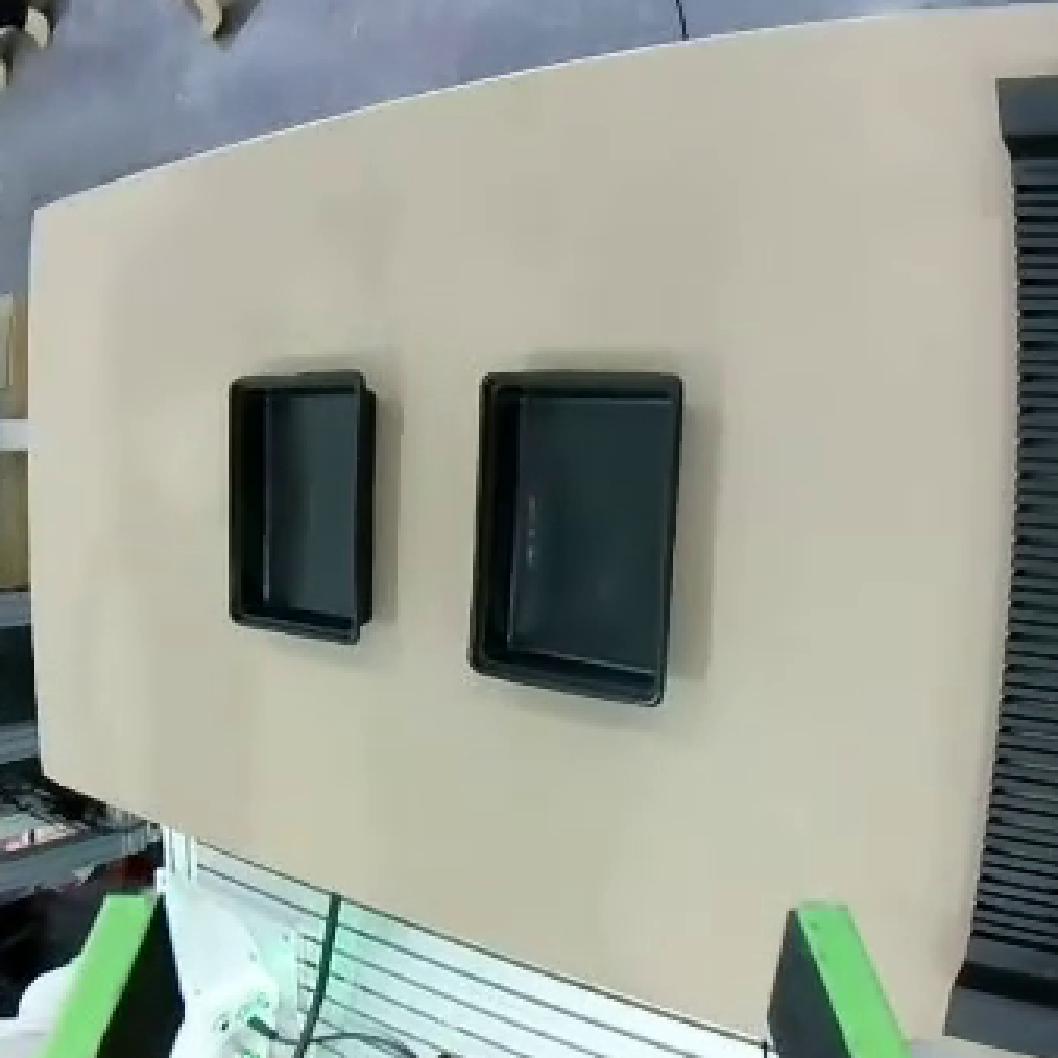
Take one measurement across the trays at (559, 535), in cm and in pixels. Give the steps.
Actual size ≈ 12.6 cm
Edges: (477, 532), (674, 540)
Apparent size = sqrt((674 - 477)^2 + (540 - 532)^2) = 197 px
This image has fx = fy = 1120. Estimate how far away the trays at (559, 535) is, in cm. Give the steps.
Depth = focal length * actual size / apparent size = 1120 * 12.6 / 197 = 71.6 cm
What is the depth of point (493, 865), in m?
0.763
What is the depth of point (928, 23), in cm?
50.4
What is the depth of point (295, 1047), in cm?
108.9
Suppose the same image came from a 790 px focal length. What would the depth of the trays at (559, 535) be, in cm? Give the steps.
Depth = focal length * actual size / apparent size = 790 * 12.6 / 197 = 50.5 cm
